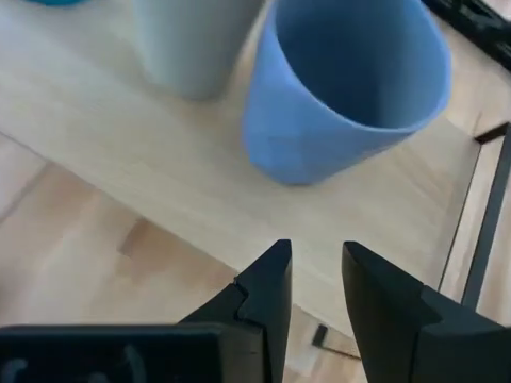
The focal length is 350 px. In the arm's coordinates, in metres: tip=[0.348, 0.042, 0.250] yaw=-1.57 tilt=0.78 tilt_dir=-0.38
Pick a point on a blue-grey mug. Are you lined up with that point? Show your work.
Blue-grey mug: pixel (343, 89)
Going straight down, the gripper lands at: (245, 286)
Error right in the picture ≈ 0.044 m
Error up in the picture ≈ 0.112 m
Picture right, in the arm's axes = (cos(yaw), sin(yaw)) = (cos(-1.57), sin(-1.57)) = (0.001, -1.000)
Picture up, in the arm's axes = (-sin(yaw), cos(yaw)) = (1.000, 0.001)
Move = error right · picture right + error up · picture up = 0.044 · (0.001, -1.000) + 0.112 · (1.000, 0.001) = (0.112, -0.044) m
Goal = tip + move = (0.348, 0.042) + (0.112, -0.044) = (0.460, -0.002) m
Distance to move = √(0.112² + (-0.044)²) = 0.120 m
Lined up (within 0.02 m)? 0.120 ≥ 0.02, so no
